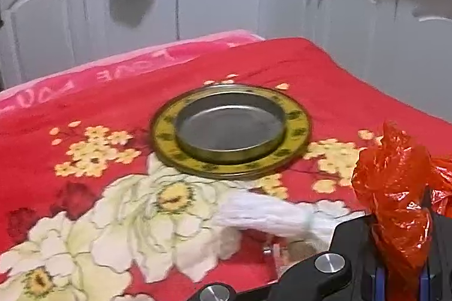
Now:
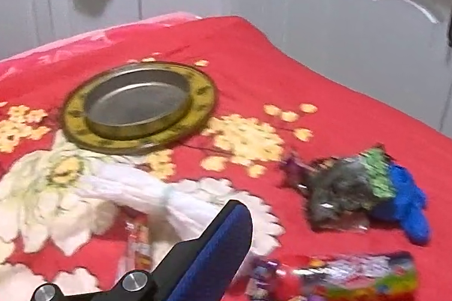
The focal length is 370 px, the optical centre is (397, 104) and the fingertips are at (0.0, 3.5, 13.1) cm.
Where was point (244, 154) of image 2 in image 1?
[351, 178]
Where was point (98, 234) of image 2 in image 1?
[224, 259]
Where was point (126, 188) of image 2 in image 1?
[267, 215]
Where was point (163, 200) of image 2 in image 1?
[306, 225]
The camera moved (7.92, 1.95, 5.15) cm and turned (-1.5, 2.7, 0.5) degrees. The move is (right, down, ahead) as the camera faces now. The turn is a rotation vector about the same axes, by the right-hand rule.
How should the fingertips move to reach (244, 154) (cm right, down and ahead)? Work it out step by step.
In image 1: (351, 178)
Lens distortion: too large to triangulate
Estimated depth ≈ 32.5 cm
Right of the camera ≈ -14.3 cm
Down from the camera ≈ 4.7 cm
From the fingertips = (right, down, depth) - fingertips = (-14.3, 4.7, 32.5) - (0.0, 3.5, 13.1) = (-14.3, 1.2, 19.4) cm
Is that point where the fingertips would close? no
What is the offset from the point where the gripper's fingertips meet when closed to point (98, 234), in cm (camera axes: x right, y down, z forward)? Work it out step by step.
In image 1: (224, 259)
Lens distortion: too large to triangulate
Estimated depth ≈ 19.5 cm
Right of the camera ≈ -22.3 cm
Down from the camera ≈ 9.7 cm
From the fingertips = (right, down, depth) - fingertips = (-22.3, 9.7, 19.5) - (0.0, 3.5, 13.1) = (-22.3, 6.2, 6.4) cm
Is that point where the fingertips would close? no
